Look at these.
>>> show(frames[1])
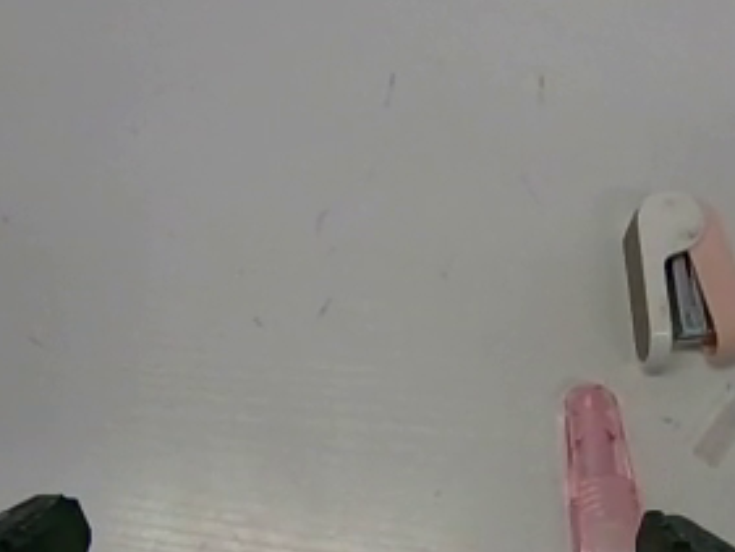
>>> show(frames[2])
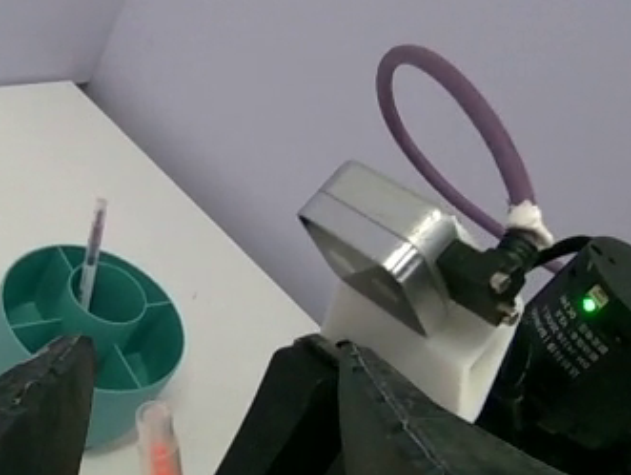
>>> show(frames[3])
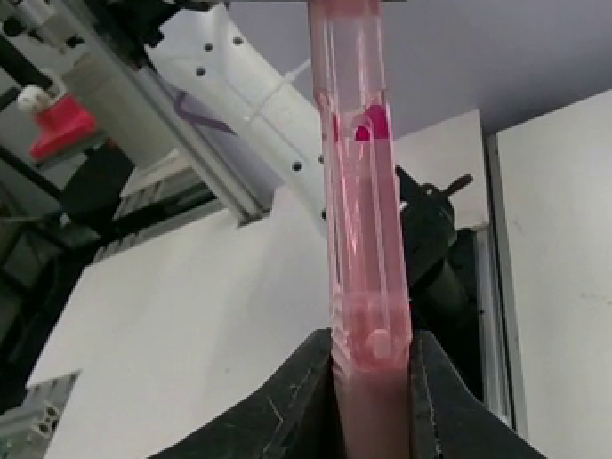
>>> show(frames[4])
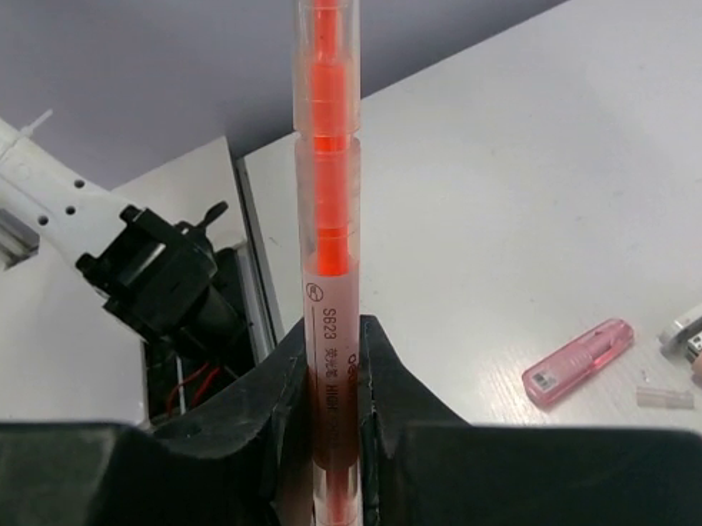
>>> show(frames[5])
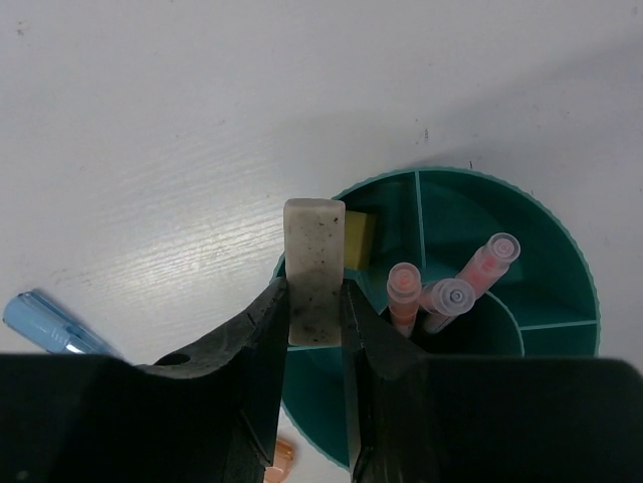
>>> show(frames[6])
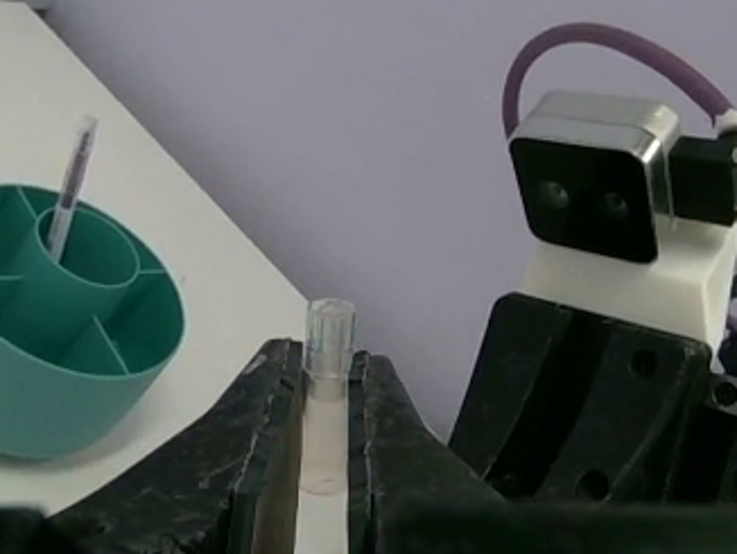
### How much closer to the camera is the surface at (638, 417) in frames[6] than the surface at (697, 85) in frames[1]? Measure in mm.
227

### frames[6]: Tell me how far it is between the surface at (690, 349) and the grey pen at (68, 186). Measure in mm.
361

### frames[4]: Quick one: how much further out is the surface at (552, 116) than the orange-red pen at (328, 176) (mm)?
451

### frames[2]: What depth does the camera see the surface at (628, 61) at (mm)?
688

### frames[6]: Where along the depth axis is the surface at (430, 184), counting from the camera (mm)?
795

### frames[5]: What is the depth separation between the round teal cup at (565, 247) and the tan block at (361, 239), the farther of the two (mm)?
43

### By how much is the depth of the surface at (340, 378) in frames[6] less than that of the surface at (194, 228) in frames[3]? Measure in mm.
813

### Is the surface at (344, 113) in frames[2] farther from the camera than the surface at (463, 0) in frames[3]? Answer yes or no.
yes

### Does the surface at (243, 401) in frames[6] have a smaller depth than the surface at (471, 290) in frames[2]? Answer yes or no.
yes

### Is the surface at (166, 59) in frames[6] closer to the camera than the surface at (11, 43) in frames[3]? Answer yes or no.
yes

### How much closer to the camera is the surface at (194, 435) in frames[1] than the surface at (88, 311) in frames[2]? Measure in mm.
175

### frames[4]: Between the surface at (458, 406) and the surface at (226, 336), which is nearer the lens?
surface at (458, 406)

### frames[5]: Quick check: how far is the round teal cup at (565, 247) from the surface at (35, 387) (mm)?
189

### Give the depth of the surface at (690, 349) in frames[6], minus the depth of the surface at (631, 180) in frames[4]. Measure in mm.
-244

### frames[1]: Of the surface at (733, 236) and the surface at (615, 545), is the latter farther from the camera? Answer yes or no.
no

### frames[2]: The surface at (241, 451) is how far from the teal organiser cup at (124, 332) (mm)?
330

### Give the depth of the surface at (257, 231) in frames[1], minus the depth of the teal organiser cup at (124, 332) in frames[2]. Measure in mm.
-107

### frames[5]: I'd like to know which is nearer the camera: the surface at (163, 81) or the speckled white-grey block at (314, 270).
speckled white-grey block at (314, 270)

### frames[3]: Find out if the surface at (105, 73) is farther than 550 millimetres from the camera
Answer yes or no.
yes

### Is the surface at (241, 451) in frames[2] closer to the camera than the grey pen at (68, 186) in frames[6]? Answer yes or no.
yes

